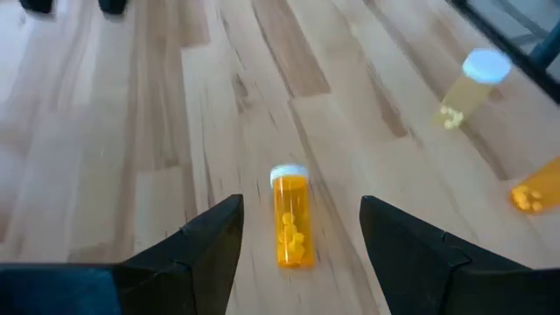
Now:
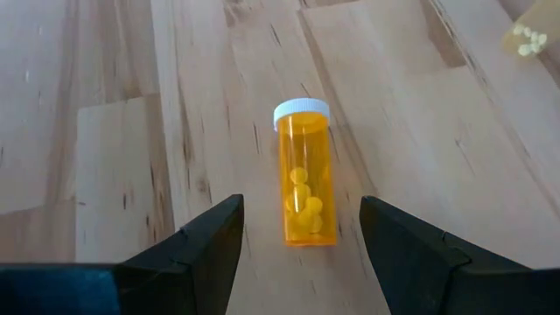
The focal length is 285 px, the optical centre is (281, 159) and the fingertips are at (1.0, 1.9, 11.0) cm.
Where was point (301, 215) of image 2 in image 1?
[289, 245]
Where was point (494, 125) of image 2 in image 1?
[429, 177]
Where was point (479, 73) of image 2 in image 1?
[418, 140]
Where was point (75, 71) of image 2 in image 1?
[134, 147]
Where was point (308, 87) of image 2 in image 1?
[295, 156]
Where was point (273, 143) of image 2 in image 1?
[270, 198]
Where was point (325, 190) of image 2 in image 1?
[305, 227]
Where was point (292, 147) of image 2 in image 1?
[282, 198]
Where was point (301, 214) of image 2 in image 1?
[289, 245]
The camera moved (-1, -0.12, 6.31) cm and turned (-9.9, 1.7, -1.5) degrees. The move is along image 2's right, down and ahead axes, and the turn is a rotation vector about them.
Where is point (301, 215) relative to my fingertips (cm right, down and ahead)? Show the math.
Match in image 1: (289, 245)
Lens distortion: small
Without the rotation = (289, 245) rotated by (9.9, -1.7, 1.5) degrees = (279, 193)
Disparity in x = 279 - 301 = -22 px
Pixels from centre = 279 - 281 = -2 px
Depth = (focal length * move right - pixels from centre * move ahead) / disparity = (285 * (-1) - (-2) * 6.31) / (-22) = (-285 - (-12.62)) / (-22) = -272.38 / (-22) = 12.4 cm
Right of the camera = (x - centre x) * depth / focal length = (301 - 281) * 12.4 / 285 = 0.9 cm
Down from the camera = (y - centre y) * depth / focal length = (215 - 159) * 12.4 / 285 = 2.4 cm
From the fingertips = (right, down, depth) - fingertips = (0.9, 2.4, 12.4) - (1.0, 1.9, 11.0) = (-0.1, 0.5, 1.4) cm
If I closed now, would that point be between the fingertips? maybe
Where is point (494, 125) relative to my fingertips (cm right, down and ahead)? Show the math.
Match in image 1: (429, 177)
Lens distortion: small
Without the rotation = (429, 177) rotated by (9.9, -1.7, 1.5) degrees = (419, 131)
Disparity in x = 419 - 494 = -75 px
Pixels from centre = 419 - 281 = 138 px
Depth = (focal length * move right - pixels from centre * move ahead) / disparity = (285 * (-1) - 138 * 6.31) / (-75) = (-285 - 870.78) / (-75) = -1155.78 / (-75) = 15.4 cm
Right of the camera: about 11.7 cm
Down from the camera: about -1.9 cm
From the fingertips = (right, down, depth) - fingertips = (11.7, -1.9, 15.4) - (1.0, 1.9, 11.0) = (10.7, -3.8, 4.4) cm
If I closed now, would that point be between the fingertips? no
